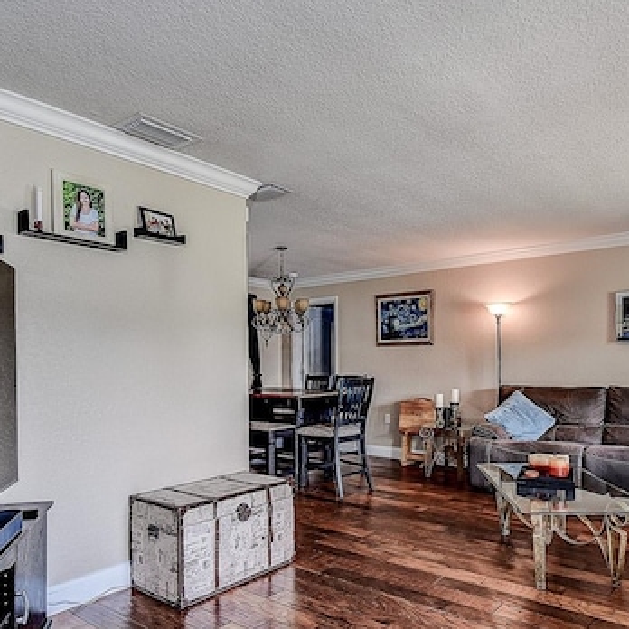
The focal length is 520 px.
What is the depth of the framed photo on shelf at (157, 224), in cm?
276.6
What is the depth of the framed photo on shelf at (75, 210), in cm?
244.9
